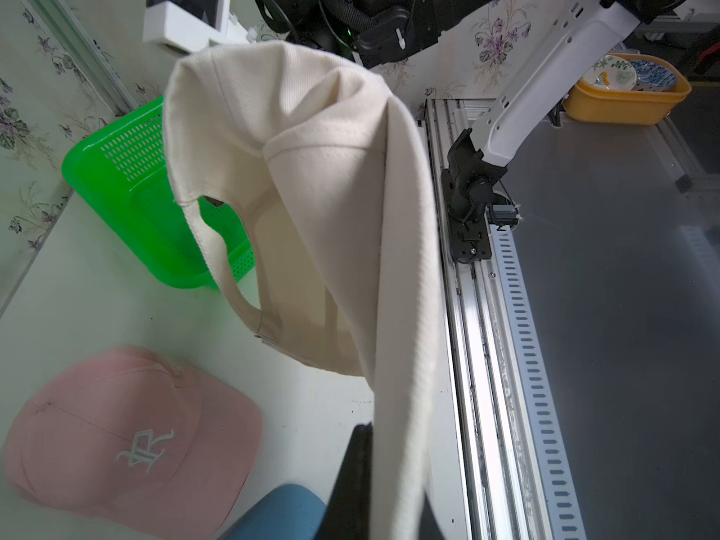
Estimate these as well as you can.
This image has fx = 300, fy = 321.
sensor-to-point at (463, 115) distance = 27.4 inches
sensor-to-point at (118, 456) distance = 13.4 inches
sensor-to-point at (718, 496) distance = 14.3 inches
